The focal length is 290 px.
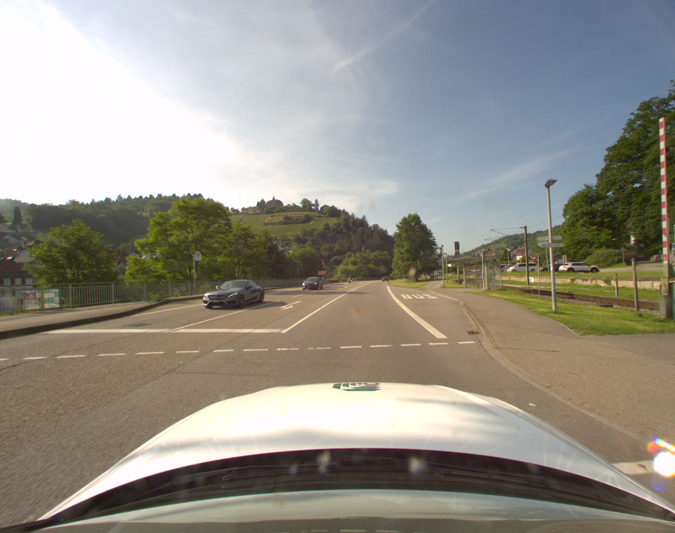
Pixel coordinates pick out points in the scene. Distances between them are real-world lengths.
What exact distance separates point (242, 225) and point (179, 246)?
18.0m

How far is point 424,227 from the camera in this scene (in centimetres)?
6284

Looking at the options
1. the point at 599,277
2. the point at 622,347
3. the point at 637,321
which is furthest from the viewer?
the point at 599,277

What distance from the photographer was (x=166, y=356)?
5.79 metres

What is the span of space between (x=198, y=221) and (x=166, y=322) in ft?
85.5

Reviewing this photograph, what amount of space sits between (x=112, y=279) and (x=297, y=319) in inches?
689

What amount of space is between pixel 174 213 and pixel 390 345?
100 feet

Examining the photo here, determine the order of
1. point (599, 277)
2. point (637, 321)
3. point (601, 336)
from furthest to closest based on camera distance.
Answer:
point (599, 277), point (637, 321), point (601, 336)

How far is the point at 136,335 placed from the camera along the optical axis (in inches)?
318

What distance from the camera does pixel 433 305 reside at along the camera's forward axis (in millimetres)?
14577

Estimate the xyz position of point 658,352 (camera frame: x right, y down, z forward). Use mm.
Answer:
(6124, 1616, 5119)

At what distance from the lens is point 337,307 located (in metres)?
14.5

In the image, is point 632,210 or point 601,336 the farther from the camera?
point 632,210

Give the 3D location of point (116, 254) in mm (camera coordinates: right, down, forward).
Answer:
(-15905, -842, 21781)

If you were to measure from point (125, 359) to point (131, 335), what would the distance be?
10.1 ft

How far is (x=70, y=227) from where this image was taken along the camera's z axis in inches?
827

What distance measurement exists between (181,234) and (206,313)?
24.6m

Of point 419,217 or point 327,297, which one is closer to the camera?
point 327,297

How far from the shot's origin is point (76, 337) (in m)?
8.17

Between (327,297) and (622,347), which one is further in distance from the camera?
(327,297)

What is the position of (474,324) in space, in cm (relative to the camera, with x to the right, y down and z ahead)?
(425, 176, 867)

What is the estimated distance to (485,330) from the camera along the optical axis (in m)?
7.10

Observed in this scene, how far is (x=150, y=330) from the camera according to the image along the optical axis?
8.84 metres
